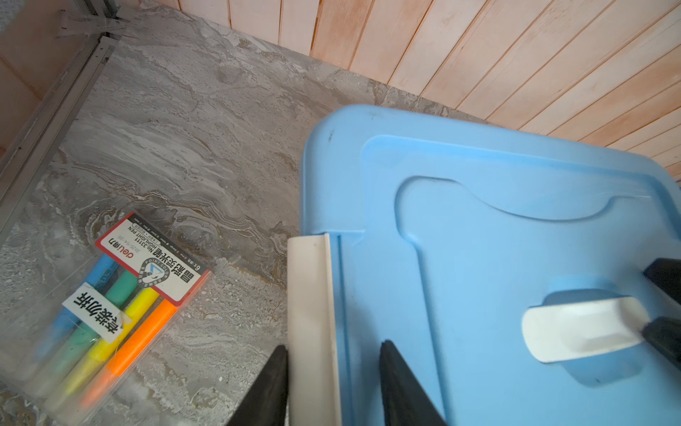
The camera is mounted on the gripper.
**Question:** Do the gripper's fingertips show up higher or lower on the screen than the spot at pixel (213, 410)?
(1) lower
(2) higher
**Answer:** 2

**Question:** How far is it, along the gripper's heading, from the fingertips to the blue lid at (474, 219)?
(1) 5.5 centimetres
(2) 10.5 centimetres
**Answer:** 1

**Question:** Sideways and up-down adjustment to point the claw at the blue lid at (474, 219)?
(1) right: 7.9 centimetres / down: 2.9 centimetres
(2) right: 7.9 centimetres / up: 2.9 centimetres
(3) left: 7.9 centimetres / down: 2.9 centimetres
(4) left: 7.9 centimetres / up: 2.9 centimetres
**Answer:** 2

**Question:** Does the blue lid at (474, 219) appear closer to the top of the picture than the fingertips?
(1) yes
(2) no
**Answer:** 1

